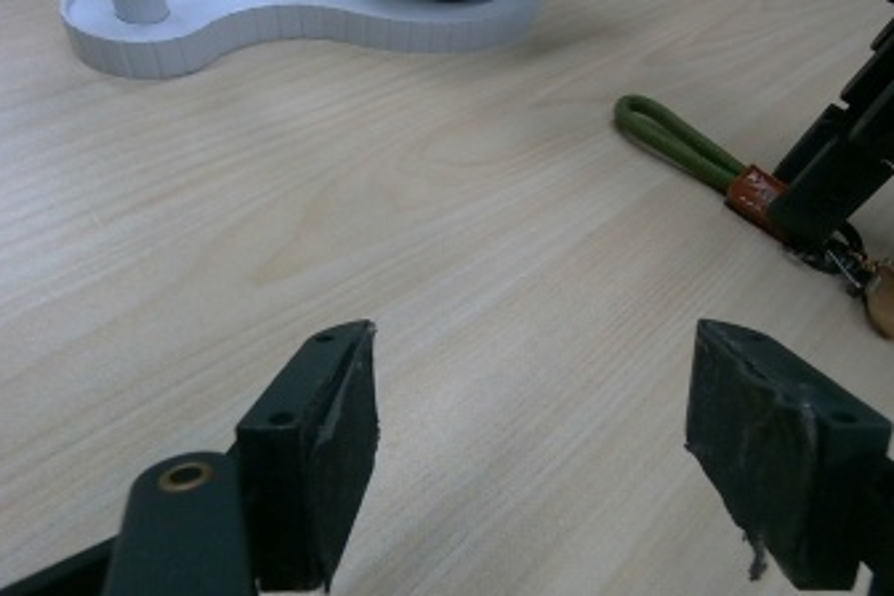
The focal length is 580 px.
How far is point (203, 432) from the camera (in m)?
0.148
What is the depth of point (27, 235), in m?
0.176
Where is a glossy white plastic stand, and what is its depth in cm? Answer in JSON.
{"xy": [139, 38], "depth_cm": 22.5}
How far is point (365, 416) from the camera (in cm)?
9.5
